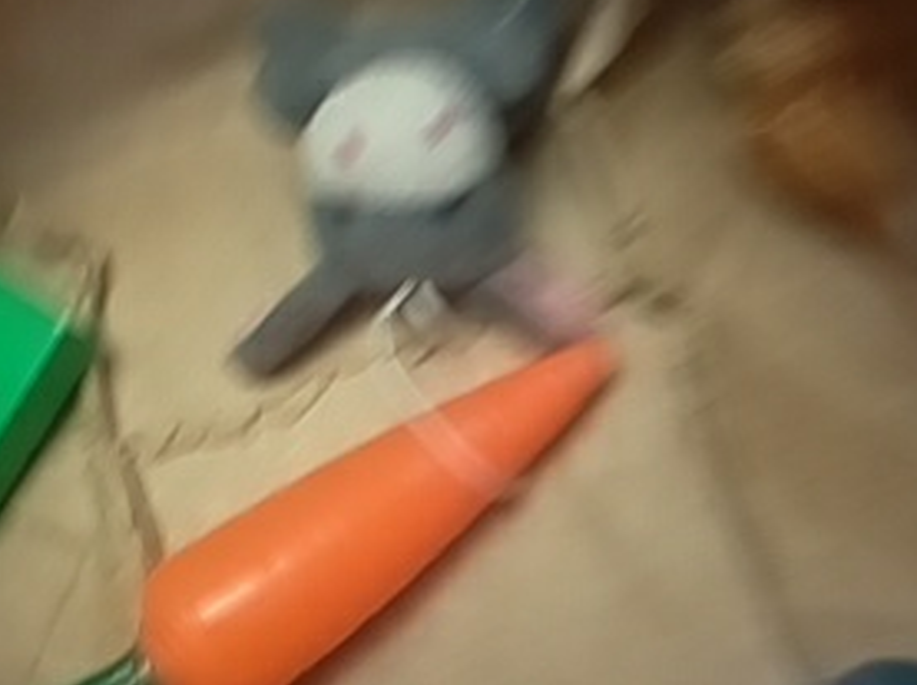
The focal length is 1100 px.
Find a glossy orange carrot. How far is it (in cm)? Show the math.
Position in the image: (349, 531)
Edges: (261, 504), (343, 640)
Apparent span = √((343 − 261)² + (640 − 504)²) = 159 px
Actual span ≈ 2.8 cm
Distance = focal length × actual span / apparent span = 1100 × 2.8 / 159 = 19.4 cm
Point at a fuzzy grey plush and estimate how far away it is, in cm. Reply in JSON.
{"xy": [405, 137], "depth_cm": 19.0}
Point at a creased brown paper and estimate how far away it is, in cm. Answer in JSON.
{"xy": [729, 537], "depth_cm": 20.5}
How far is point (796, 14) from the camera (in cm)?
19.9
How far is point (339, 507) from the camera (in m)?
0.195
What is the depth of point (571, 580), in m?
0.205
